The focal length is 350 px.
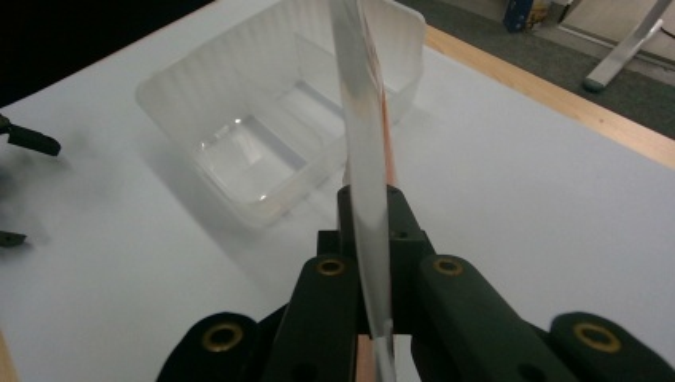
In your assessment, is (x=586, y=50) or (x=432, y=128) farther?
(x=586, y=50)

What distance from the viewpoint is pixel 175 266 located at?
0.963ft

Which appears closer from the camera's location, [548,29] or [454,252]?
[454,252]

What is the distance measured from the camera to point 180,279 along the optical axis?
288 mm

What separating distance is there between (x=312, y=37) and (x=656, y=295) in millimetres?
384

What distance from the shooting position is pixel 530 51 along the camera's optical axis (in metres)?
1.341

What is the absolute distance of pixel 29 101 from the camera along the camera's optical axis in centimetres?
42.4

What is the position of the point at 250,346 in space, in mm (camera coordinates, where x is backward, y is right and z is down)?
(-54, -14, 25)

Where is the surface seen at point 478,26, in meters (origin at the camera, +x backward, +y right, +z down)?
(-1.445, 0.594, -0.691)

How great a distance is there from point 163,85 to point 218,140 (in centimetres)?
8.1

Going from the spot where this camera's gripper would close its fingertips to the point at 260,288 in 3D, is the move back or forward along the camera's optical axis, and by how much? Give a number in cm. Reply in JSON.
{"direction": "forward", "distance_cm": 16.6}

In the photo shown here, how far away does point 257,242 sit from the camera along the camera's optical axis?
300mm

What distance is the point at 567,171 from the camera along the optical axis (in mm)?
316

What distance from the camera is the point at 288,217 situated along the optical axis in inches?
12.24

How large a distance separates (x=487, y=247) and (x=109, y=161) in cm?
38.1

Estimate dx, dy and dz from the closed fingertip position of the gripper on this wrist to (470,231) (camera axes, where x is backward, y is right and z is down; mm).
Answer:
(-179, 104, 28)

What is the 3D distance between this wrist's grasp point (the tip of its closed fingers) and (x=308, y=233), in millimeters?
195

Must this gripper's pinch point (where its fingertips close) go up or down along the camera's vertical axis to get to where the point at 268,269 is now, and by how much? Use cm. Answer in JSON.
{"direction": "down", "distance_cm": 5.9}

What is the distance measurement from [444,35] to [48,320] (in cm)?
52.2

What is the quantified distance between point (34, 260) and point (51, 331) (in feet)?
0.247

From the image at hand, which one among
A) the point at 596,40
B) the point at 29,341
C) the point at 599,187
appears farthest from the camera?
the point at 596,40

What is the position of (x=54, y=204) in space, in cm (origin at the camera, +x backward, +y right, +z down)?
(-33.9, -27.8, 1.4)

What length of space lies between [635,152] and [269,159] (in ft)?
1.143

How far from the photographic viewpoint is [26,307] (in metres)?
0.285

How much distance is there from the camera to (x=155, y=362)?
0.838ft

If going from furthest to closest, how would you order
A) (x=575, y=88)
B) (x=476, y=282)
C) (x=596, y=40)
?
1. (x=596, y=40)
2. (x=575, y=88)
3. (x=476, y=282)

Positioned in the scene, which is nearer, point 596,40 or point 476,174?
point 476,174
